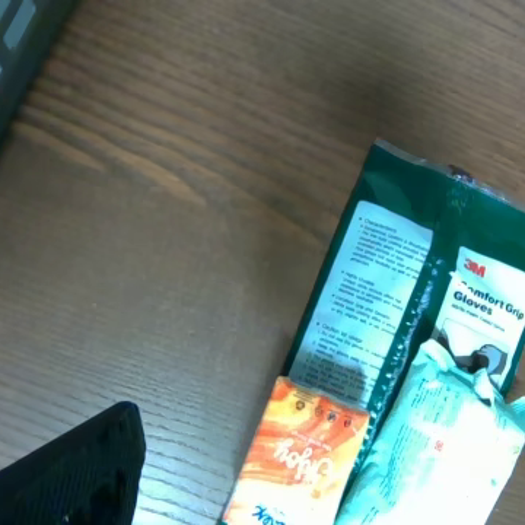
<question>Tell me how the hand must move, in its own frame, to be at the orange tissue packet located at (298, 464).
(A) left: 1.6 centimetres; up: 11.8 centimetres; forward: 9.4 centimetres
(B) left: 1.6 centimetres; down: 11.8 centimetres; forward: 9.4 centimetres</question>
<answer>B</answer>
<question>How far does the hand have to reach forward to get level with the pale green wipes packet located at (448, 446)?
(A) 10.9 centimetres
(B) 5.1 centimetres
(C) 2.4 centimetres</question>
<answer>A</answer>
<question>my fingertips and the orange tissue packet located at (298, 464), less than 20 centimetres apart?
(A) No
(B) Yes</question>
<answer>B</answer>
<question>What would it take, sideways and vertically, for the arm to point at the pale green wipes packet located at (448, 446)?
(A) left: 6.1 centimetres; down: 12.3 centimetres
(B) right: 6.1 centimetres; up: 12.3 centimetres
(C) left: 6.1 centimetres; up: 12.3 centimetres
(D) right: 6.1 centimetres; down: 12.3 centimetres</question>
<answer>D</answer>
